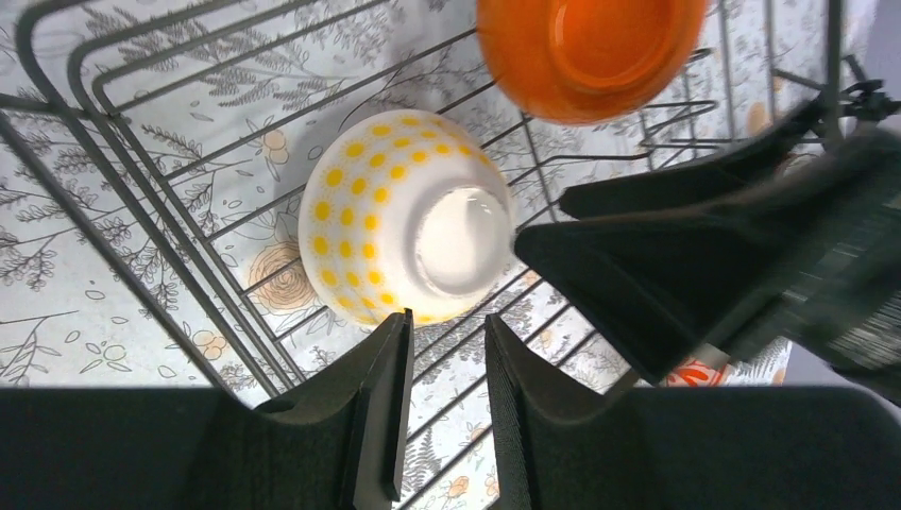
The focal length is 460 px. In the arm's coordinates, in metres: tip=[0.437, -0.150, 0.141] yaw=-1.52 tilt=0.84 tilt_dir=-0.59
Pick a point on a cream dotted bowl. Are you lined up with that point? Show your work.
Cream dotted bowl: pixel (405, 236)
Going straight down, the gripper lands at: (367, 275)
Error right in the picture ≈ 0.014 m
Error up in the picture ≈ 0.017 m
Picture right, in the arm's axes = (cos(yaw), sin(yaw)) = (cos(-1.52), sin(-1.52)) = (0.051, -0.999)
Picture up, in the arm's axes = (-sin(yaw), cos(yaw)) = (0.999, 0.051)
Move = error right · picture right + error up · picture up = 0.014 · (0.051, -0.999) + 0.017 · (0.999, 0.051) = (0.018, -0.013) m
New position = tip + move = (0.437, -0.150) + (0.018, -0.013) = (0.455, -0.163) m
Distance to move = √(0.018² + (-0.013)²) = 0.022 m
Lined up (within 0.02 m)? 0.022 ≥ 0.02, so no
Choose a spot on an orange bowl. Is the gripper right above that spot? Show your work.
Orange bowl: pixel (583, 55)
Going straight down, the gripper lands at: (367, 275)
Error right in the picture ≈ 0.095 m
Error up in the picture ≈ 0.095 m
Picture right, in the arm's axes = (cos(yaw), sin(yaw)) = (cos(-1.52), sin(-1.52)) = (0.051, -0.999)
Picture up, in the arm's axes = (-sin(yaw), cos(yaw)) = (0.999, 0.051)
Move = error right · picture right + error up · picture up = 0.095 · (0.051, -0.999) + 0.095 · (0.999, 0.051) = (0.100, -0.090) m
New position = tip + move = (0.437, -0.150) + (0.100, -0.090) = (0.537, -0.240) m
Distance to move = √(0.100² + (-0.090)²) = 0.135 m
Lined up (within 0.02 m)? 0.135 ≥ 0.02, so no
